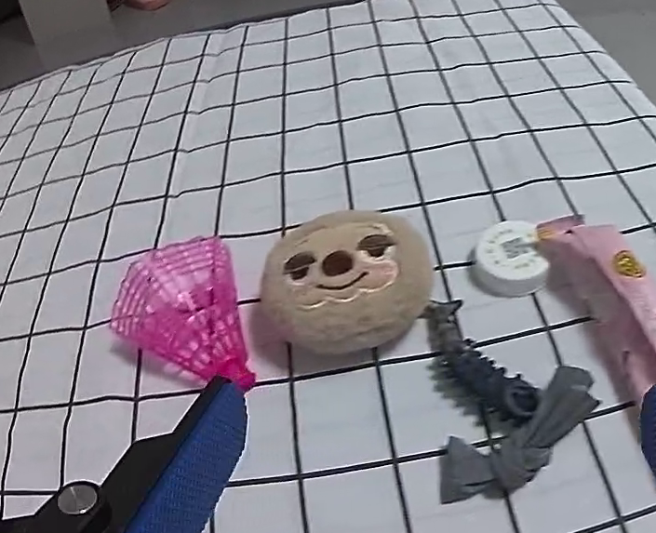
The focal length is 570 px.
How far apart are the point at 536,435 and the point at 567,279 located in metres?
0.09

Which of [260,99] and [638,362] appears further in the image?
[260,99]

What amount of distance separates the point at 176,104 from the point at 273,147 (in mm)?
115

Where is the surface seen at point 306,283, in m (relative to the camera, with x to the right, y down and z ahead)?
(-0.009, 0.007, 0.235)

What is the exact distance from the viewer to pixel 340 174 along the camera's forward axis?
33.5cm

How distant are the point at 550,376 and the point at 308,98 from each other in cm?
26.5

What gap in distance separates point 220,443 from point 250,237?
0.21 meters

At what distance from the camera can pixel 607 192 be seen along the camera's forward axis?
0.941 ft

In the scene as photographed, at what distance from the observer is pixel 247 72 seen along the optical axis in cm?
43.8

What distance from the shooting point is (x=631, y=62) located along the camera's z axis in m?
1.14

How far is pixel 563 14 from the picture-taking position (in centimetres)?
43.6

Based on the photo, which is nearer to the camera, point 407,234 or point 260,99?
point 407,234

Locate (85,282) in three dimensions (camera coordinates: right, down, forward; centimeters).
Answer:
(-14.4, 1.1, 31.5)

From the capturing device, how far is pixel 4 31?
7.047 ft

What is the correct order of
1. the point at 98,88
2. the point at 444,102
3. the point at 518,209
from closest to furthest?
the point at 518,209
the point at 444,102
the point at 98,88

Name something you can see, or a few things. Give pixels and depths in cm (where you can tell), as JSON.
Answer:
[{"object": "pink wrapper", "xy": [639, 326], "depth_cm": 20.2}, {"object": "white lid", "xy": [513, 246], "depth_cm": 26.1}, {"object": "pink net cup", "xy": [184, 305]}, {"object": "grey scrap", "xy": [527, 456], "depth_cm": 19.3}]

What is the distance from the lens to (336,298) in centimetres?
22.9

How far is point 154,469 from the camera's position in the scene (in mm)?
87
